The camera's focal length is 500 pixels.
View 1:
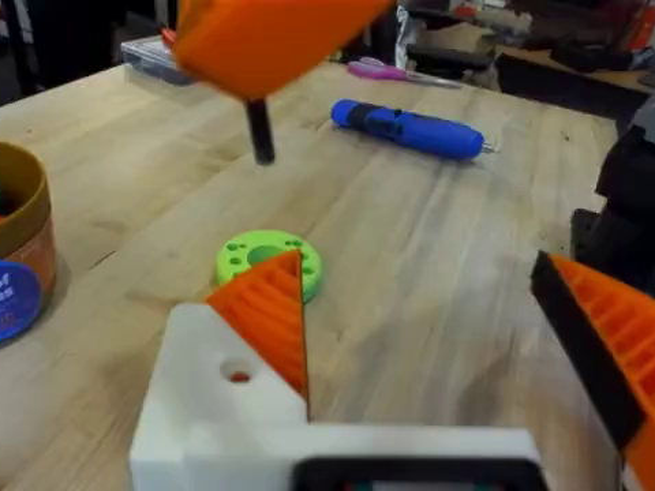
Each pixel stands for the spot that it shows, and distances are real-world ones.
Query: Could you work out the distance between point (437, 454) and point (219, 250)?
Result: 382 millimetres
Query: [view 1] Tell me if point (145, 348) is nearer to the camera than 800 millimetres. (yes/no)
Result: Yes
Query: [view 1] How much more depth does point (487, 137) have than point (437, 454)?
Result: 671 millimetres
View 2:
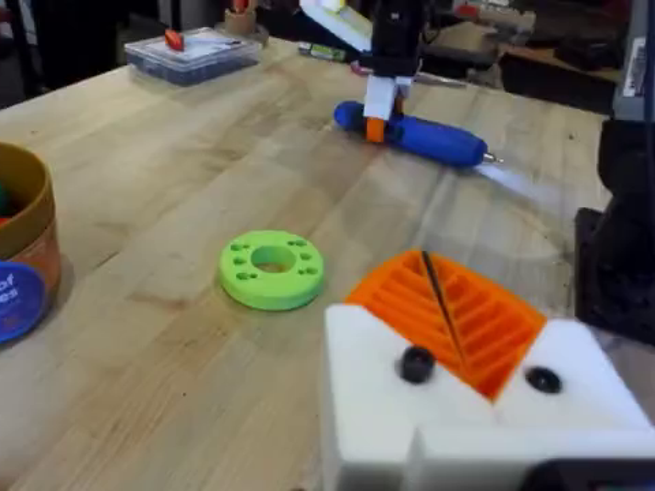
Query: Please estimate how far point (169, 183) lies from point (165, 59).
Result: 317 millimetres
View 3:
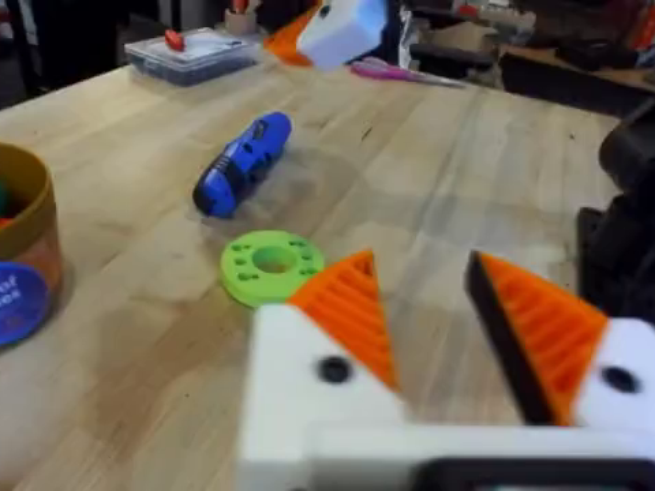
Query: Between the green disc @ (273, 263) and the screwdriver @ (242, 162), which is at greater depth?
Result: The screwdriver
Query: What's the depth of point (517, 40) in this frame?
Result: 1985 millimetres
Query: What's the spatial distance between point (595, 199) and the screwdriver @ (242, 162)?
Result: 433 millimetres
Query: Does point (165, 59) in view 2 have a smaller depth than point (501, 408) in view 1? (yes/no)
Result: No
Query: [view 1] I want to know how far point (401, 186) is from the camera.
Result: 590 millimetres
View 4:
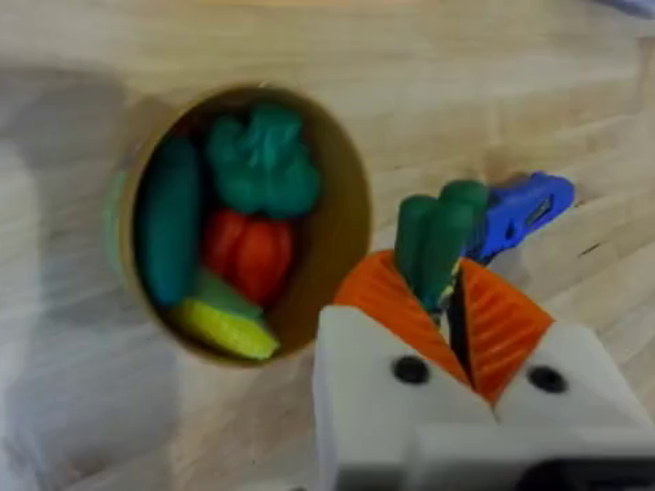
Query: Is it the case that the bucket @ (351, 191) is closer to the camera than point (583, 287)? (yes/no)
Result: Yes
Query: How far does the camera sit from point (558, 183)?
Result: 501 millimetres
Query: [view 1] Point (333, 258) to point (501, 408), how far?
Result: 188 millimetres
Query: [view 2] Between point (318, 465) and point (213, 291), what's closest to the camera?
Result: Point (318, 465)
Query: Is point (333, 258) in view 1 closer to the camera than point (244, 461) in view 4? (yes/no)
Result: No
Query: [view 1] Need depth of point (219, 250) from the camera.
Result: 446 millimetres
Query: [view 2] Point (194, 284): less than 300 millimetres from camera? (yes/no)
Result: No
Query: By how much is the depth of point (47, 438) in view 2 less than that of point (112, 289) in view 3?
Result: 104 millimetres
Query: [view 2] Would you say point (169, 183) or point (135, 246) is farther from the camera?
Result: Point (169, 183)
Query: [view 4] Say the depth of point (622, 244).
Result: 672 millimetres
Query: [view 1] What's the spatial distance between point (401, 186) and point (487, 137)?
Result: 241 millimetres
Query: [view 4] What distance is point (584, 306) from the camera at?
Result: 628 millimetres
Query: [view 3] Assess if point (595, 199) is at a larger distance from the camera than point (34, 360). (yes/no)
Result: Yes
